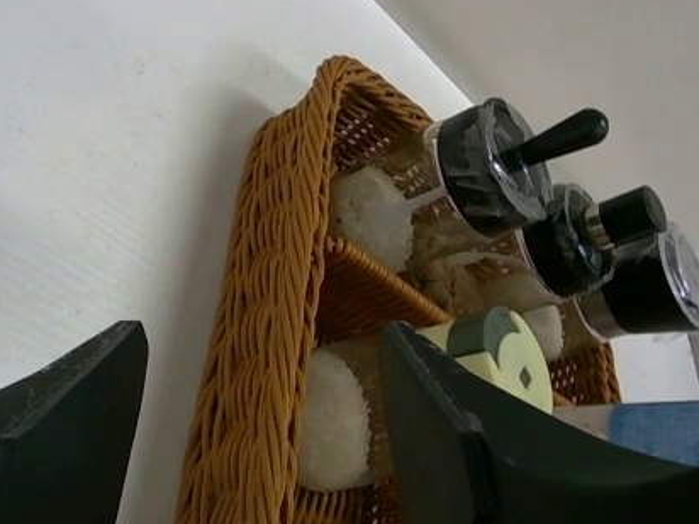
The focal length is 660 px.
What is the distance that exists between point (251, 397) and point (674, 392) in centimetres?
66.9

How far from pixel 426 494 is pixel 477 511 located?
1.13 inches

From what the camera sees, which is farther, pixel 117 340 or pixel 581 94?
pixel 581 94

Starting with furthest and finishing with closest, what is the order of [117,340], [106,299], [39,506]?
[106,299] > [117,340] > [39,506]

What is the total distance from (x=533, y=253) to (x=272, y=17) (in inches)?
8.63

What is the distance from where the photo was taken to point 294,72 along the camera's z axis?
16.29 inches

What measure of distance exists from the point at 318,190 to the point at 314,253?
2.9cm

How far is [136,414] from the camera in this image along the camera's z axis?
0.14 metres

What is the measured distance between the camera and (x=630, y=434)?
0.27 metres

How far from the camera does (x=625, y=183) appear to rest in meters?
0.73

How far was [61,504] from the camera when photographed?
0.09 meters

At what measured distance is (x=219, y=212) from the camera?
1.052ft

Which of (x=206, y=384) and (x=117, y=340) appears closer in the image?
(x=117, y=340)

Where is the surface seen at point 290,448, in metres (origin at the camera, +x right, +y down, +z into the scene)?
(-0.020, 0.063, 0.223)

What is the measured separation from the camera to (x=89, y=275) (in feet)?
0.83

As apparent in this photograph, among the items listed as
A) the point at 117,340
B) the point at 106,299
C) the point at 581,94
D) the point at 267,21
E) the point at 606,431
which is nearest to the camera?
the point at 117,340

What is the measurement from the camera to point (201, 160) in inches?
12.74

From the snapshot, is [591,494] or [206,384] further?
[206,384]

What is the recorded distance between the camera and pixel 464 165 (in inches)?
11.69

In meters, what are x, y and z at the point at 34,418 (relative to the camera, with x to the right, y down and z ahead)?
(-0.043, 0.021, 0.085)

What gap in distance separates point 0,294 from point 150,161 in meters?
0.10

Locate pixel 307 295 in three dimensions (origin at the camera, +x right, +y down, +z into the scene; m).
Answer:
(-0.017, 0.013, 0.259)

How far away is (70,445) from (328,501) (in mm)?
222
